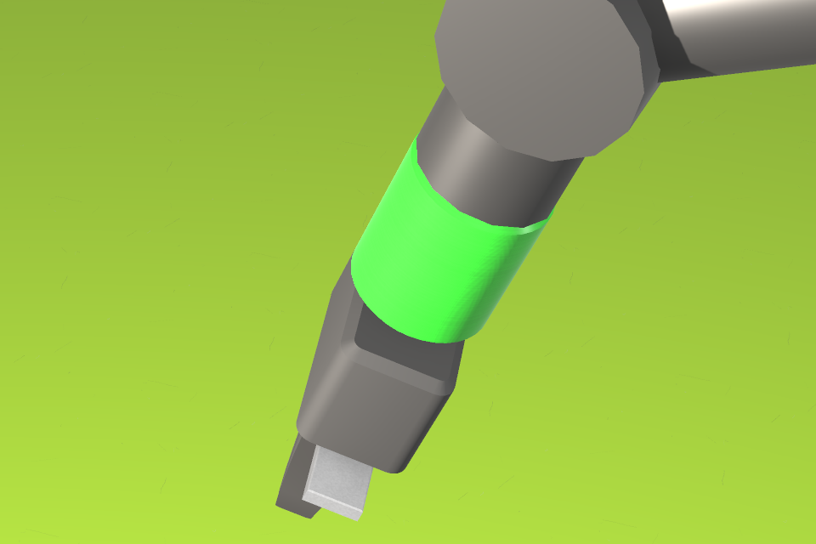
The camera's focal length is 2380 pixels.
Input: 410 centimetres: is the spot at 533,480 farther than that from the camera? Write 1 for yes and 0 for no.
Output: 0
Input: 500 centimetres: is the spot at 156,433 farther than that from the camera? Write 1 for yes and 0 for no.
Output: 0
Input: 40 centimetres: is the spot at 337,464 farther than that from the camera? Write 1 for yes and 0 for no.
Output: 1
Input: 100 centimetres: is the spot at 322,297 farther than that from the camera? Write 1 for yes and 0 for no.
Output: 1
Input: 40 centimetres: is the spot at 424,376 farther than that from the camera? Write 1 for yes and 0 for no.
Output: 1
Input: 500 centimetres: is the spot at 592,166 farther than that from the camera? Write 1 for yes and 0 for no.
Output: 0
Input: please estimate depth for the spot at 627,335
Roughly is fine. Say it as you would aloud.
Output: two hundred thirty-three centimetres
